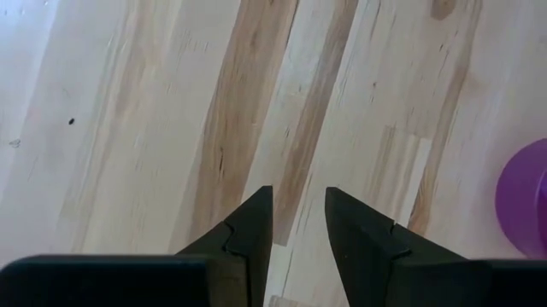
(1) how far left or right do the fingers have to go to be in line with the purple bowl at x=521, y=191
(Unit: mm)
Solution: right by 164 millimeters
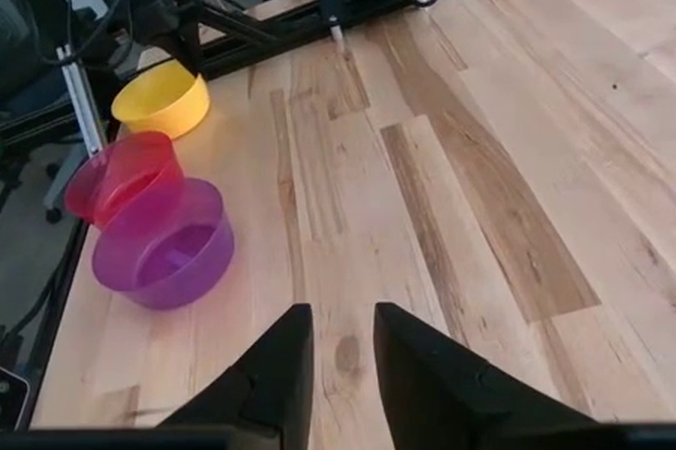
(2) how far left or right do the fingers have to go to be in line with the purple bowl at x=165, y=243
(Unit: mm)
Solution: left by 139 millimeters
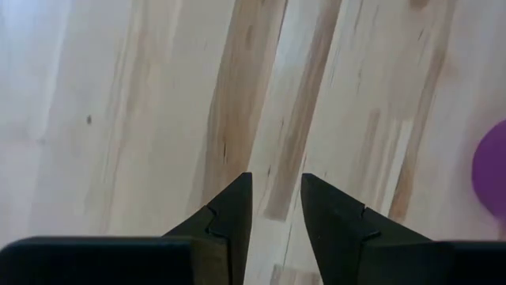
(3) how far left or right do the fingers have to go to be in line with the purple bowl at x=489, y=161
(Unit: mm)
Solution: right by 190 millimeters
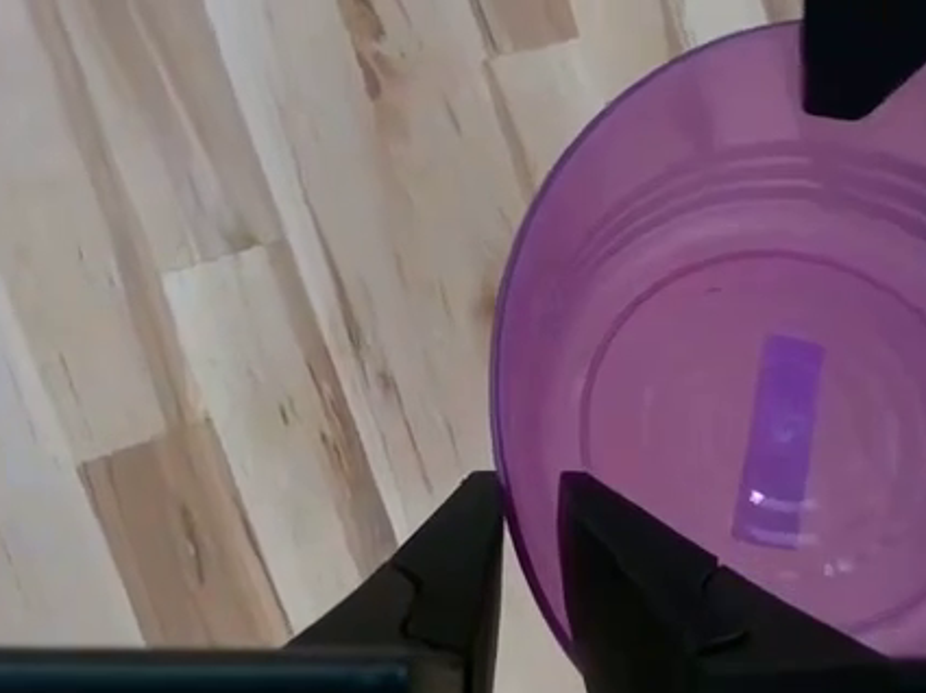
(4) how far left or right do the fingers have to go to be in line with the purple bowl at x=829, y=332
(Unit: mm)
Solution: right by 59 millimeters
